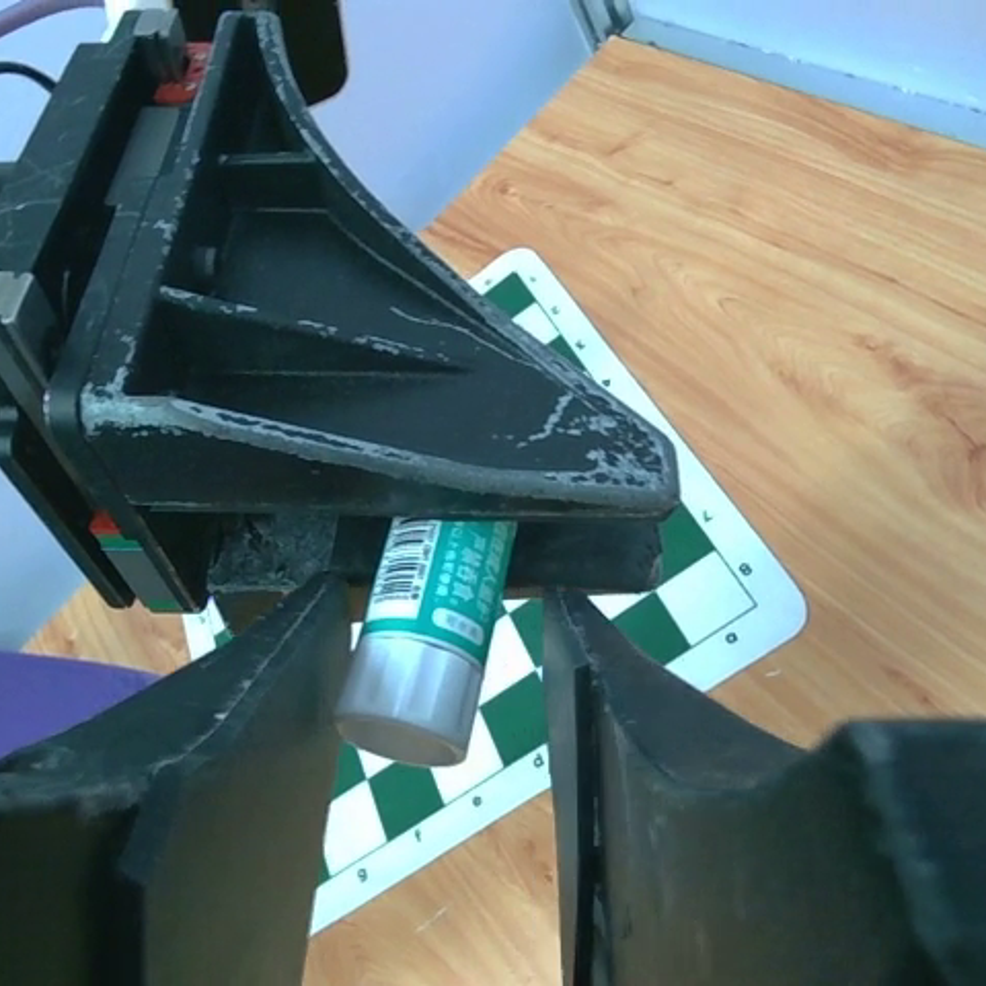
Test: the green glue stick width greater than 4 cm? Reply YES or NO. Answer: NO
Guess the length of the green glue stick. I need it in centimeters. Just the number. Answer: 3.4
